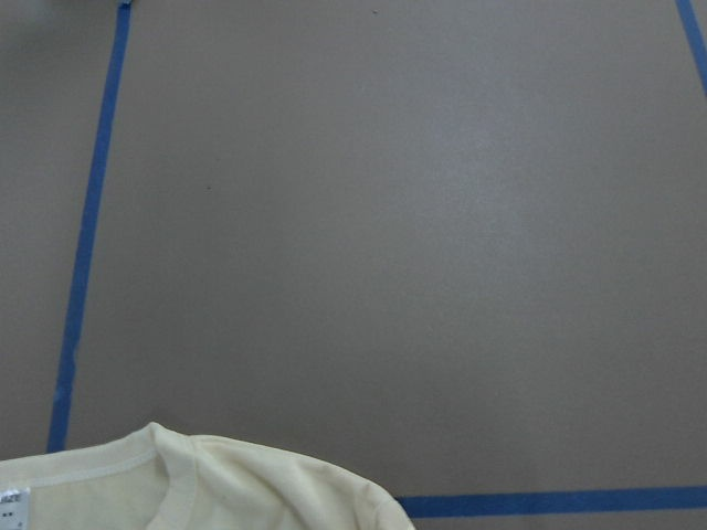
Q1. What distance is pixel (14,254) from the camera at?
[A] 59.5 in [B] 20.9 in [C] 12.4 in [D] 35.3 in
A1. [C]

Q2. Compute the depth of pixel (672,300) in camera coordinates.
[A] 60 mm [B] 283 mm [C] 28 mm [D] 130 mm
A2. [B]

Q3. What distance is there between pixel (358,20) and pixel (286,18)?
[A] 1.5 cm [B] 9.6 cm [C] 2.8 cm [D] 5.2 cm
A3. [D]

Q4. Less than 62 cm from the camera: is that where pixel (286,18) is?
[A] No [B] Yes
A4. [B]

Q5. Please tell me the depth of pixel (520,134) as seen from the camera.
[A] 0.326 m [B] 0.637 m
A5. [A]

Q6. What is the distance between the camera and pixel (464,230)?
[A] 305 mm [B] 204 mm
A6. [A]

